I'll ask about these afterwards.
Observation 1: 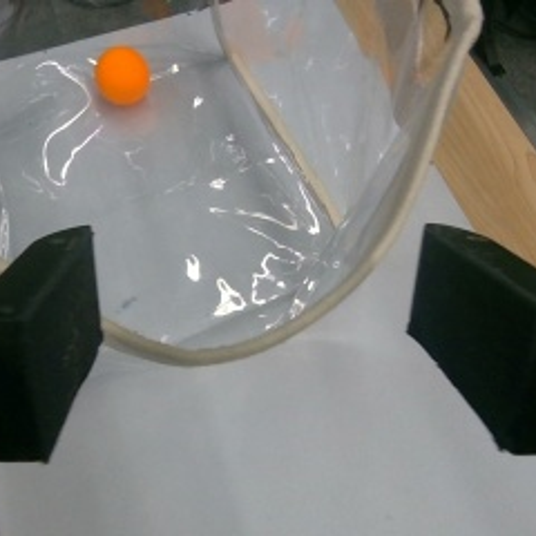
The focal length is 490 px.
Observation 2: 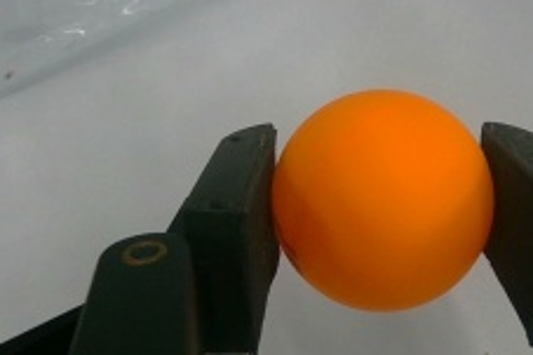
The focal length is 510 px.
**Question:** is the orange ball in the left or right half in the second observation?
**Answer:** Right

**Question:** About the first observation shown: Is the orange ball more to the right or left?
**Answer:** Left

